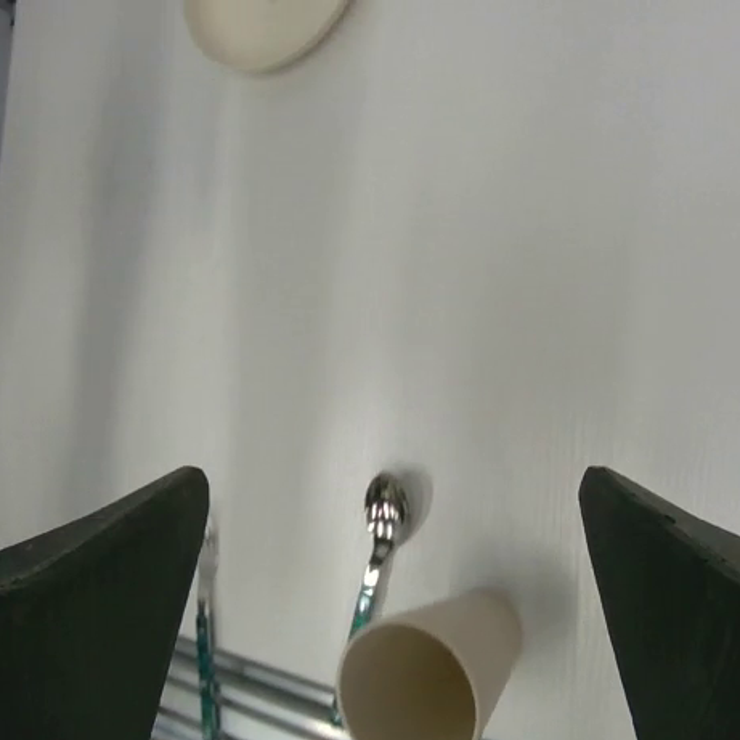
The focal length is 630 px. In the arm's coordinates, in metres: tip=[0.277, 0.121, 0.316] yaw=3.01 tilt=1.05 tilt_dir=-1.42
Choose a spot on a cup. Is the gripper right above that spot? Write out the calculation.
Cup: pixel (424, 674)
Going straight down, the gripper lands at: (597, 466)
Error right in the picture ~ -0.104 m
Error up in the picture ~ -0.134 m
Picture right, in the arm's axes = (cos(yaw), sin(yaw)) = (cos(3.01), sin(3.01)) = (-0.991, 0.131)
Picture up, in the arm's axes = (-sin(yaw), cos(yaw)) = (-0.131, -0.991)
Move = error right * picture right + error up * picture up = -0.104 * (-0.991, 0.131) + (-0.134) * (-0.131, -0.991) = (0.121, 0.119) m
Goal = tip + move = (0.277, 0.121) + (0.121, 0.119) = (0.398, 0.240) m
Distance to move = sqrt(0.121**2 + 0.119**2) = 0.170 m
Lined up (within 0.02 m)? 0.170 >= 0.02, so no
